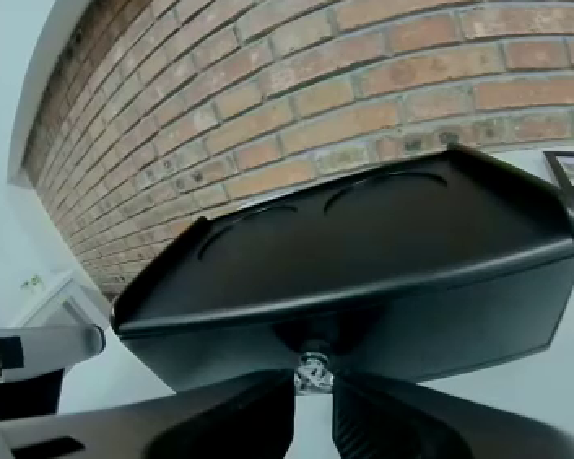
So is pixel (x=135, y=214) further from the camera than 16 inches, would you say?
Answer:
yes
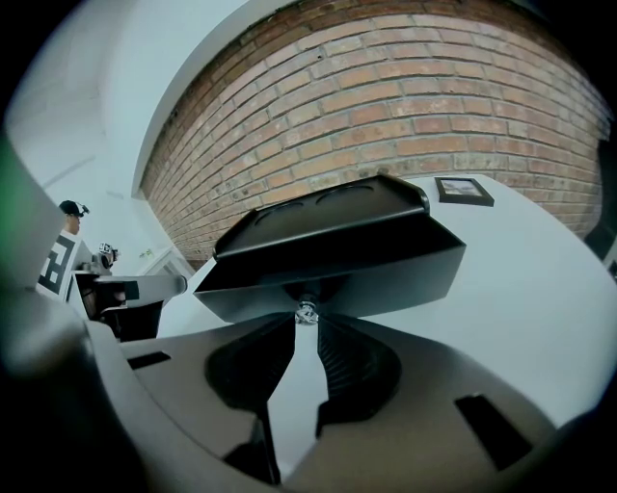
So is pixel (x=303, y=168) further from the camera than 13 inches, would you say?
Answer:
yes
